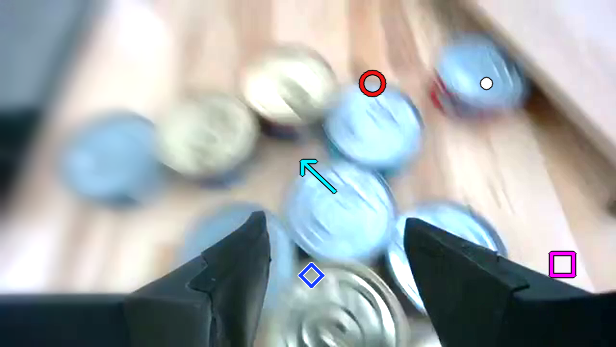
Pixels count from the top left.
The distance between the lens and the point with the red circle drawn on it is 33.8 cm.
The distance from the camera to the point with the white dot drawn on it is 29.6 cm.
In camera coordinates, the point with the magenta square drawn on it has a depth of 24.8 cm.
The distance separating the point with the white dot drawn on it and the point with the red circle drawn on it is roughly 11.0 cm.
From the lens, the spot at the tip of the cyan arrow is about 29.7 cm away.
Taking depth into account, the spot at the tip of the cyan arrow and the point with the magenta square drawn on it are 23.1 cm apart.
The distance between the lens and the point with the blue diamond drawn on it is 21.1 cm.
